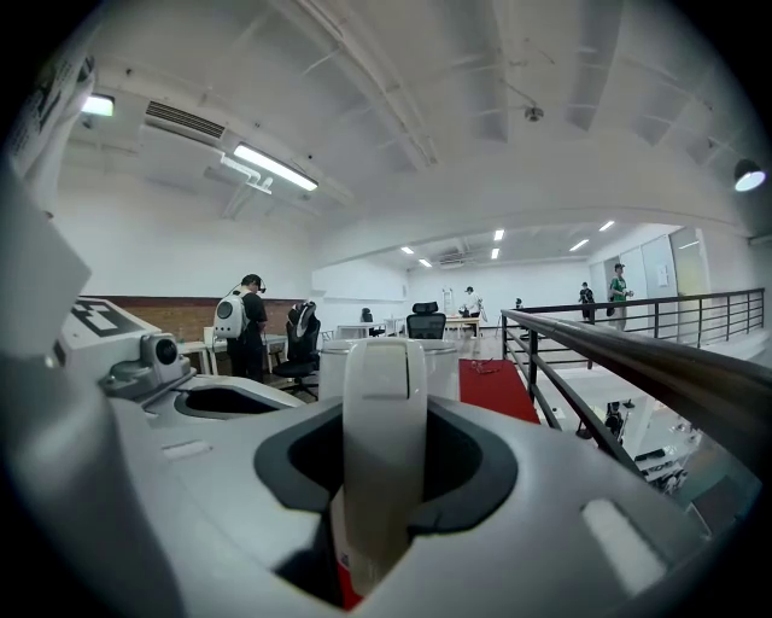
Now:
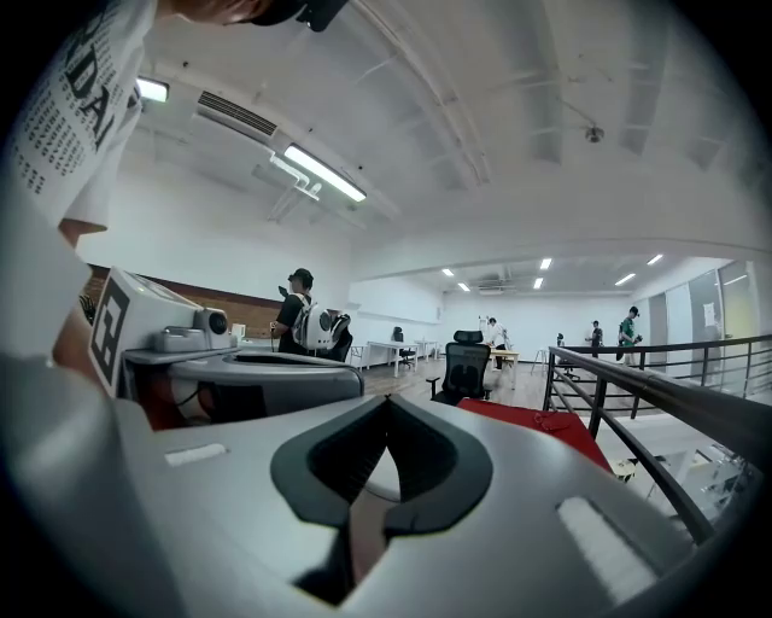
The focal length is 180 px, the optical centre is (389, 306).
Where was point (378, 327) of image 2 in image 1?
[346, 311]
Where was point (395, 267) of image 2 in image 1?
[353, 251]
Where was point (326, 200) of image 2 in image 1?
[278, 193]
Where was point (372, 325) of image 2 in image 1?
[339, 309]
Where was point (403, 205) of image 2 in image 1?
[356, 190]
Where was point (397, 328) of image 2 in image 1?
[365, 310]
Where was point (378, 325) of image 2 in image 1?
[345, 308]
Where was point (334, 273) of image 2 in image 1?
[293, 263]
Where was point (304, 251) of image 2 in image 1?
[260, 246]
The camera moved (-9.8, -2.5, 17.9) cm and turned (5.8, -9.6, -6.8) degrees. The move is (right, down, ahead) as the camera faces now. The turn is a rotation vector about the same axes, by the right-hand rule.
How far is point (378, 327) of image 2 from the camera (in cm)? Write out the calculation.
Same point in image 1: (346, 311)
Lens distortion: small
With the camera's turn undone = (346, 311) rotated by (-5.8, 9.6, 6.8) degrees = (375, 326)
Parallax in x = 375 - 378 = -3 px, too small to triangulate
Depth by eye ~ 455.4 cm
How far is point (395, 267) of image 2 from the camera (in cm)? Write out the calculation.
Same point in image 1: (353, 251)
Lens distortion: small
With the camera's turn undone = (353, 251) rotated by (-5.8, 9.6, 6.8) degrees = (389, 269)
Parallax in x = 389 - 395 = -6 px, too small to triangulate
Depth by eye ~ 311.4 cm
